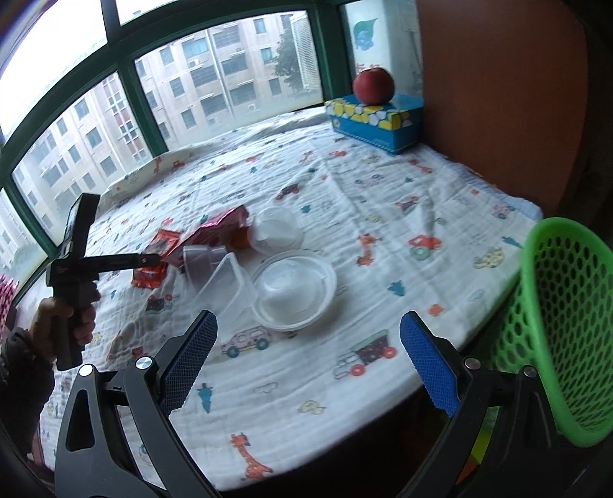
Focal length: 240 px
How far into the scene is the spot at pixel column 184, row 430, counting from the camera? 14.8cm, roughly.
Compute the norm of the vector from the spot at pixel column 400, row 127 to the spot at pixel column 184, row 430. My estimate is 53.3cm.
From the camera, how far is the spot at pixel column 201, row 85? Maybe 53.0cm.
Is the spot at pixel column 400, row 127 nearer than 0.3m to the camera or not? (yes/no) No.
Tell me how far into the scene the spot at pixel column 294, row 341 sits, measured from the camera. 20.6cm or so.
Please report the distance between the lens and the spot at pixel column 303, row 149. Close to 50.2cm.
